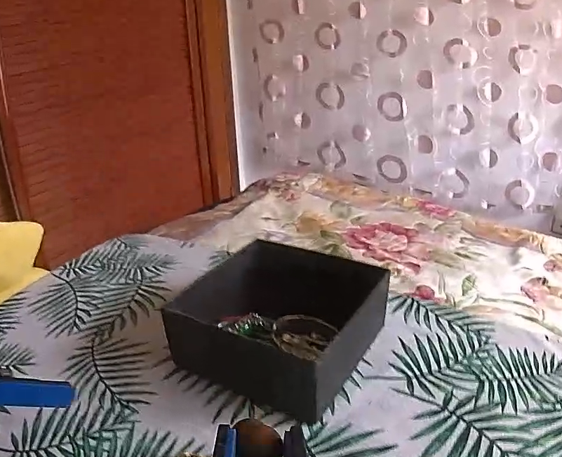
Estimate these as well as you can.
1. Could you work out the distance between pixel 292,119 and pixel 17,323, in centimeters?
~208.0 cm
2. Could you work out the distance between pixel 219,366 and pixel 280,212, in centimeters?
~105.7 cm
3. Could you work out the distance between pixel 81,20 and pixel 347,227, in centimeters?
~95.4 cm
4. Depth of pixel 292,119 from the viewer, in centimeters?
~232.2 cm
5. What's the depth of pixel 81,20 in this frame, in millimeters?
~951 mm
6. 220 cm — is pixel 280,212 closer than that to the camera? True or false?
True
